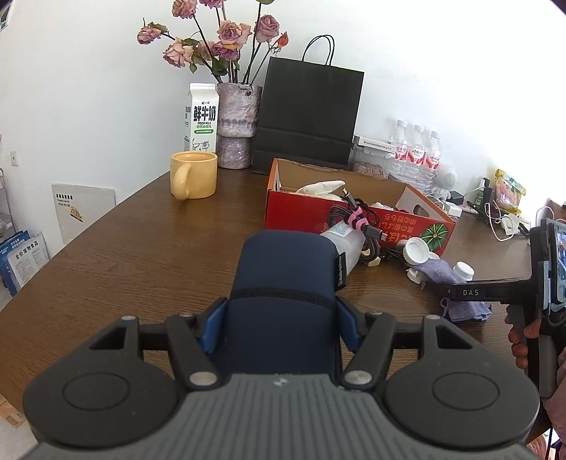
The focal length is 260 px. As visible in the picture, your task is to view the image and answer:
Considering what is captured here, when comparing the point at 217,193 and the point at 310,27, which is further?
the point at 310,27

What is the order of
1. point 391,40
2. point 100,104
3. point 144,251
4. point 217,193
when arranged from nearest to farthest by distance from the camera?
1. point 144,251
2. point 217,193
3. point 391,40
4. point 100,104

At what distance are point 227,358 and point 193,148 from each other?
0.625 m

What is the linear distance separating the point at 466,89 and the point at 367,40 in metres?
0.385

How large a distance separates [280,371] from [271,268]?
0.177ft

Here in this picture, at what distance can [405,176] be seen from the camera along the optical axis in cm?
71.8

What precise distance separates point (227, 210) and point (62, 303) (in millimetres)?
325

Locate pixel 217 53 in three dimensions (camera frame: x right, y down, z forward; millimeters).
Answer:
(-149, -429, 498)

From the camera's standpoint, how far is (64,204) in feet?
2.997

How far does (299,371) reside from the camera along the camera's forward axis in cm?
10.1

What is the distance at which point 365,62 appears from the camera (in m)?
0.644

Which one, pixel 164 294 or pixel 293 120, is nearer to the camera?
pixel 164 294

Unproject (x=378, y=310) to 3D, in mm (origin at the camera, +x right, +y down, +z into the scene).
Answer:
(113, 86, 285)

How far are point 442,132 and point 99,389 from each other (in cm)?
96.9

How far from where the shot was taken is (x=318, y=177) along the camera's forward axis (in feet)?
1.938

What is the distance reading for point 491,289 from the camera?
219 millimetres

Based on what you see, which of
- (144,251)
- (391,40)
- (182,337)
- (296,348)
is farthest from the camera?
(391,40)

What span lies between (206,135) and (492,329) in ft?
2.371

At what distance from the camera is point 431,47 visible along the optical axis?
585 millimetres

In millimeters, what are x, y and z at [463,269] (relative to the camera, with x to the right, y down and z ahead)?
(299, 54, 358)

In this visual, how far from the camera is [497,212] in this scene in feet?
2.410

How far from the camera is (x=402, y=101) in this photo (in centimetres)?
68.8
